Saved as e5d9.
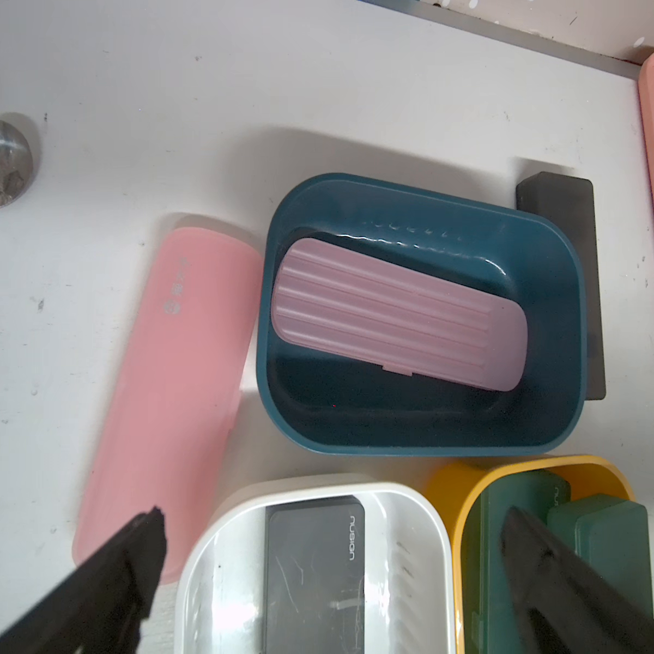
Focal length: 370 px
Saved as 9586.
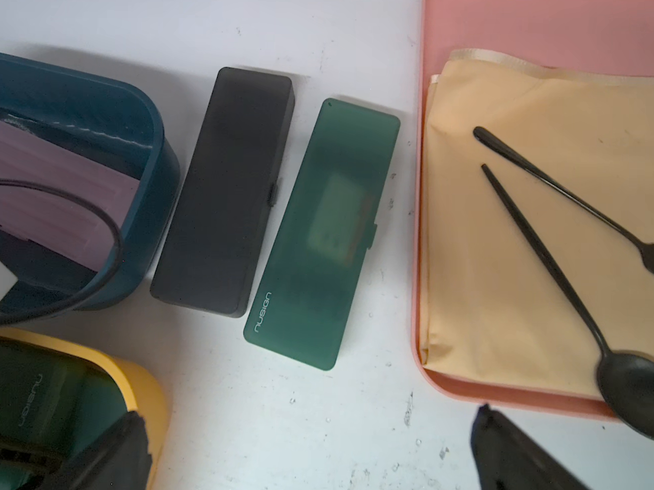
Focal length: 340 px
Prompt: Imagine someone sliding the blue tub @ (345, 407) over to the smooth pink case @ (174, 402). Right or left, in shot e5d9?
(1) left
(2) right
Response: 1

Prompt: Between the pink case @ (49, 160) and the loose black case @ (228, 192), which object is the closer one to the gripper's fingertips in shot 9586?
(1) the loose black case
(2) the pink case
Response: 1

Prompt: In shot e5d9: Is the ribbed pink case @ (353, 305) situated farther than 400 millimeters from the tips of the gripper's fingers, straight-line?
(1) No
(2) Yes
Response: 1

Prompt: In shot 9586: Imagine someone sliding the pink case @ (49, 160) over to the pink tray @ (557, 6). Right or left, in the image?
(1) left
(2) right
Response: 2

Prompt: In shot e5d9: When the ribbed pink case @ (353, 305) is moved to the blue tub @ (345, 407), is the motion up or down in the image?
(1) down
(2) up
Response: 1

